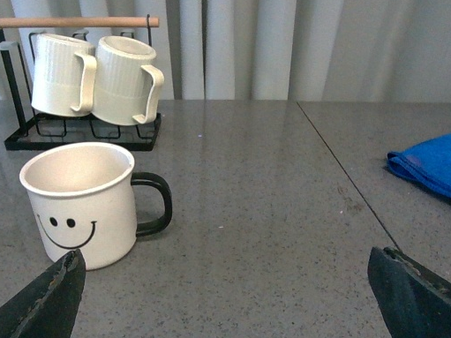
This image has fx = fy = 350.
| gripper opening for the cup (cm) | 10.6 |
| which farther the blue cloth vs the cup | blue cloth |
